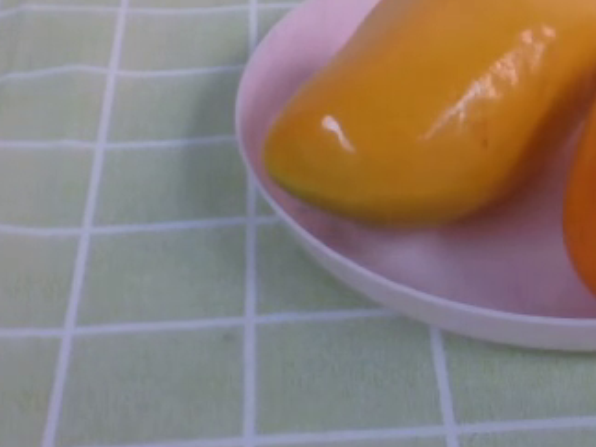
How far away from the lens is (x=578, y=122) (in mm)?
299

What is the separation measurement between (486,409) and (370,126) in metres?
0.074

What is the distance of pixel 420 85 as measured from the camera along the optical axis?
0.274 meters

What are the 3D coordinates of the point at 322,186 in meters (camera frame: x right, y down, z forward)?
(0.006, -0.009, 0.277)

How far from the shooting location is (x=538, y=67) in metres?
0.283

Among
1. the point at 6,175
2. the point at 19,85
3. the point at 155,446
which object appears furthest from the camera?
the point at 19,85

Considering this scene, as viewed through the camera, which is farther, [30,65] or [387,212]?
[30,65]

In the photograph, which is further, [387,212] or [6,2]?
[6,2]

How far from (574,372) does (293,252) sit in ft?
0.270

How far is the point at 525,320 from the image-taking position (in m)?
0.251

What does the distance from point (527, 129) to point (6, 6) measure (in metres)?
0.215

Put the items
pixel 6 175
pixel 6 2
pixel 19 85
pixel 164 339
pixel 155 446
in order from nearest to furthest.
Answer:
pixel 155 446 < pixel 164 339 < pixel 6 175 < pixel 19 85 < pixel 6 2

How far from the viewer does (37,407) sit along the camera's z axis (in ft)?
0.885

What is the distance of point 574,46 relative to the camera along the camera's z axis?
0.290 m

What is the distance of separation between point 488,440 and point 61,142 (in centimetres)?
16.7

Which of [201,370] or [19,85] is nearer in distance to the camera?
[201,370]

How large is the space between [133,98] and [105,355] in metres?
0.110

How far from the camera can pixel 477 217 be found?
11.95 inches

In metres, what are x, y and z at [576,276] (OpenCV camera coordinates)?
(0.072, 0.014, 0.285)

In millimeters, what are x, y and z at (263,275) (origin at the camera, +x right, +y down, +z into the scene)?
(-9, 14, 297)

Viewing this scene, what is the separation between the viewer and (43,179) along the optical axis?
1.096 ft

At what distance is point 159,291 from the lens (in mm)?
296

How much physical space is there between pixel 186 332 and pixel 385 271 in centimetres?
5.4
